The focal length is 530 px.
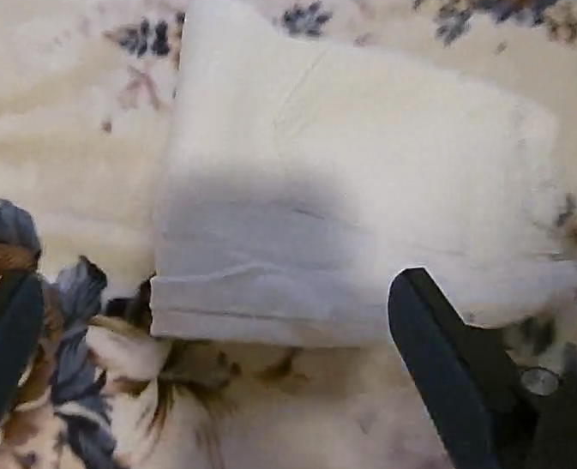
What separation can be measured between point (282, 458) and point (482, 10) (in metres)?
0.374

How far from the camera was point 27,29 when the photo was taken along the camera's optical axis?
0.336 meters

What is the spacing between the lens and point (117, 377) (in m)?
0.294

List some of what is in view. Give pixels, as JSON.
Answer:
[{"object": "white pants", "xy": [347, 166]}]

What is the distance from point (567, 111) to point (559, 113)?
0.40 inches

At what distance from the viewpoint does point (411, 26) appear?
38.6 centimetres

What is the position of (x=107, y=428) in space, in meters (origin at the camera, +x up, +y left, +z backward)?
(-0.119, 0.101, -0.286)

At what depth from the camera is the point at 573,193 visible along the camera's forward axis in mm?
376

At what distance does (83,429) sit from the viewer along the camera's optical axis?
28.3 centimetres

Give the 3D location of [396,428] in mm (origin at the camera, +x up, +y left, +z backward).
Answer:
(-127, -71, -322)

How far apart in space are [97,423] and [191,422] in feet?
0.181

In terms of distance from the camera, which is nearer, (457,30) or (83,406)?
(83,406)

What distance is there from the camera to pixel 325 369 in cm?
32.0

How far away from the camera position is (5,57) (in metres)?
0.328

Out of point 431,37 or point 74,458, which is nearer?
point 74,458

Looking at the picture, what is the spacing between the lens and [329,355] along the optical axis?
32.2cm

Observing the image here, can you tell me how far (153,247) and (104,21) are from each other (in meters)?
0.175
